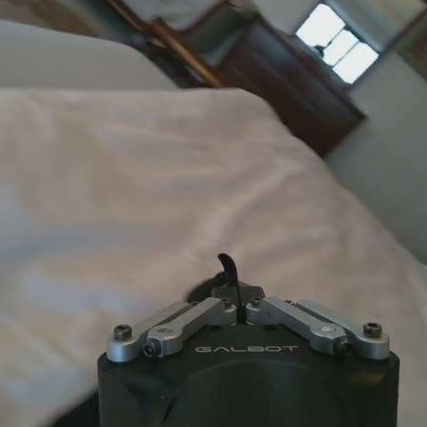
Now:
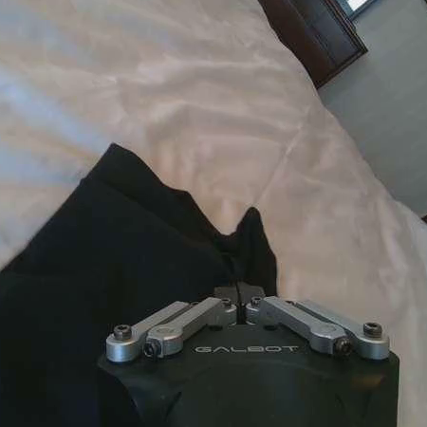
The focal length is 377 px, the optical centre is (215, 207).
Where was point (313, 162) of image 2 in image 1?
[346, 260]
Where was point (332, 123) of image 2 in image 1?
[351, 204]
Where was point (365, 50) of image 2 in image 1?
[364, 118]
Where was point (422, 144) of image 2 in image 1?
out of view
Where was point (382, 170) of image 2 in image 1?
[402, 224]
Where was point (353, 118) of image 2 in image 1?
[364, 178]
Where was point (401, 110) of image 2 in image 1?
[410, 166]
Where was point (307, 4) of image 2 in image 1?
[305, 84]
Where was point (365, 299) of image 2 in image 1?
[424, 401]
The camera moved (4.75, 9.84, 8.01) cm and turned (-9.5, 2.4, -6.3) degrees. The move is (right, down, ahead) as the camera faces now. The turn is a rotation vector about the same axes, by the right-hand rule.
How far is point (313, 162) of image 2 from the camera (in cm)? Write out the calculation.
Match in image 1: (346, 260)
Lens distortion: small
Corrected for the turn = (346, 260) rotated by (9.5, -2.4, 6.3) degrees = (324, 210)
Disparity in y = 210 - 162 = 48 px
Pixels from centre = 210 - 207 = 3 px
Depth = (focal length * move down - pixels from centre * move ahead) / disparity = (377 * 9.84 - 3 * 8.01) / 48 = (3709.68 - 24.03) / 48 = 3685.65 / 48 = 76.8 cm
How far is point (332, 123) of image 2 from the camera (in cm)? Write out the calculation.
Match in image 1: (351, 204)
Lens distortion: small
Corrected for the turn = (351, 204) rotated by (9.5, -2.4, 6.3) degrees = (338, 156)
Disparity in y = 156 - 123 = 33 px
Pixels from centre = 156 - 207 = -51 px
Depth = (focal length * move down - pixels from centre * move ahead) / disparity = (377 * 9.84 - (-51) * 8.01) / 33 = (3709.68 - (-408.51)) / 33 = 4118.19 / 33 = 124.8 cm
